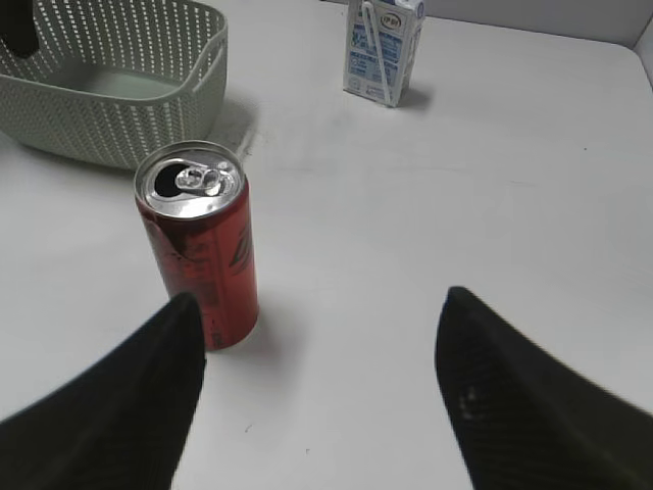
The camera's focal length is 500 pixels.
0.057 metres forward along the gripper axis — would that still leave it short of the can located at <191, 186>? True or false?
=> True.
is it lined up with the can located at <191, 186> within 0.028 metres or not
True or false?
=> False.
